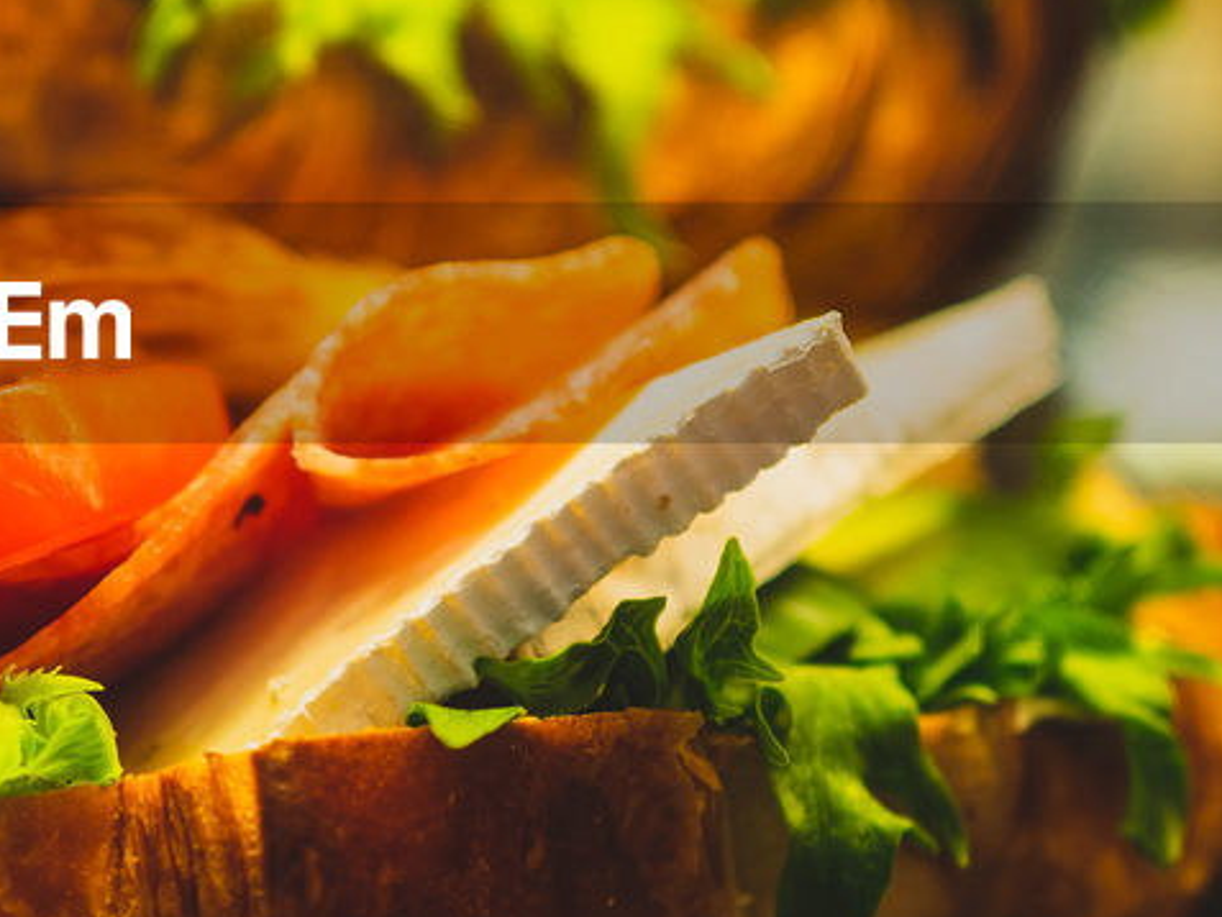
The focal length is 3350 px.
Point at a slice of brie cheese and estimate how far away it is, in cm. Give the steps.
Position in the image: (480, 559)
Endpoints: (126, 744), (854, 362)
Size in pixels = √((854 − 126)² + (744 − 362)²) = 822 px
Actual size ≈ 5.5 cm
Distance = focal length × actual size / size in pixels = 3350 × 5.5 / 822 = 22.4 cm
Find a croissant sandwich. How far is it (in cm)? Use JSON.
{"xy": [195, 790], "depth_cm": 21.9}
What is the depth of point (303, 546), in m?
0.23
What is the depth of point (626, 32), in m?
0.27
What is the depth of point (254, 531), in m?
0.23
